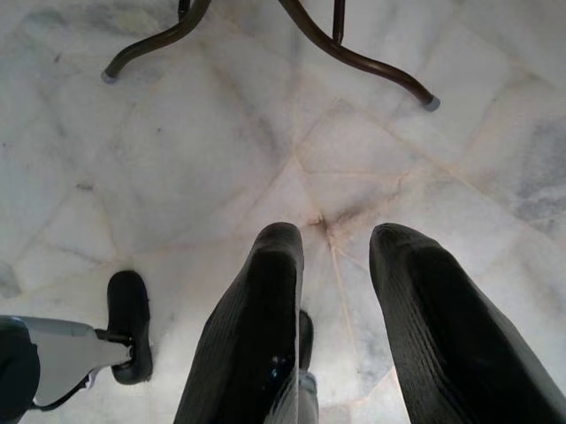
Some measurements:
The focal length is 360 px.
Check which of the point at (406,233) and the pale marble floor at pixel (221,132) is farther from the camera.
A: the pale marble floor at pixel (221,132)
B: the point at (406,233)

A

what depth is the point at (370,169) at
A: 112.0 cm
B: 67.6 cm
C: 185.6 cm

B

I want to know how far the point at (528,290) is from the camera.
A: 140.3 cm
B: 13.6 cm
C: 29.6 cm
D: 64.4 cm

D

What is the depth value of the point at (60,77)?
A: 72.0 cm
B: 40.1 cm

A

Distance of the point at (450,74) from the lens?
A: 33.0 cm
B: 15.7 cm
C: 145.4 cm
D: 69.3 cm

D

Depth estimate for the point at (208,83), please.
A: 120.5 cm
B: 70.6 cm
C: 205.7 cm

B

